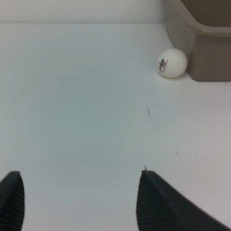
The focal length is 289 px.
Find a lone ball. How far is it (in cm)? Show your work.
Location: (172, 63)
Edges: (172, 48), (172, 78)
Size in the image = 78 - 48 = 30 px
Physical size ≈ 4.0 cm
Distance = focal length · physical size / size in the image = 289 · 4.0 / 30 = 38.5 cm
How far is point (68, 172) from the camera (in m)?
0.286
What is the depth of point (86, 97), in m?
0.379
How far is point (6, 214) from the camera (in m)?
0.092
